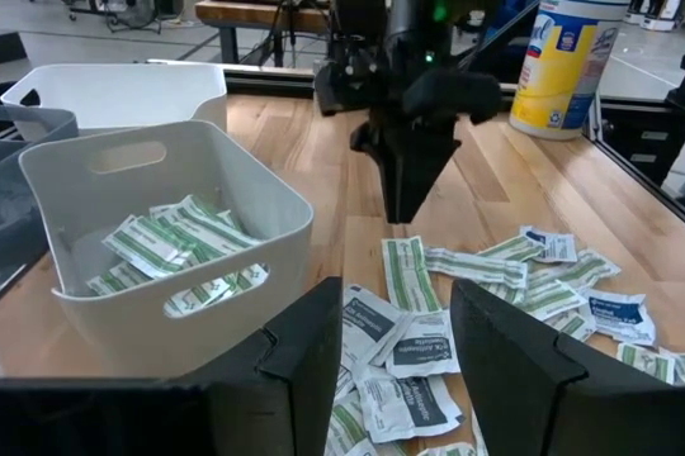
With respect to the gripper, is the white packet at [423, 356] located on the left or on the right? Right
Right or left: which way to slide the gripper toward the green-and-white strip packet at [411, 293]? Right
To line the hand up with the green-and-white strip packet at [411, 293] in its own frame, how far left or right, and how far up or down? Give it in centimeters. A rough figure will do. Right 2 cm, down 10 cm
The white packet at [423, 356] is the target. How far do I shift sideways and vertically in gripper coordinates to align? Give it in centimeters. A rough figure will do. Right 2 cm, down 11 cm
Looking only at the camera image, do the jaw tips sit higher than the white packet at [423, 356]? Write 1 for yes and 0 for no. 1
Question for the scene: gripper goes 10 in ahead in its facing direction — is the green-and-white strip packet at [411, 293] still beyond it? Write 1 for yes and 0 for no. 0
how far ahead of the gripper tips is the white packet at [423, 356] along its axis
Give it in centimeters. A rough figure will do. About 12 cm
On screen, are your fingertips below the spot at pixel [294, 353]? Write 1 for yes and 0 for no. 0
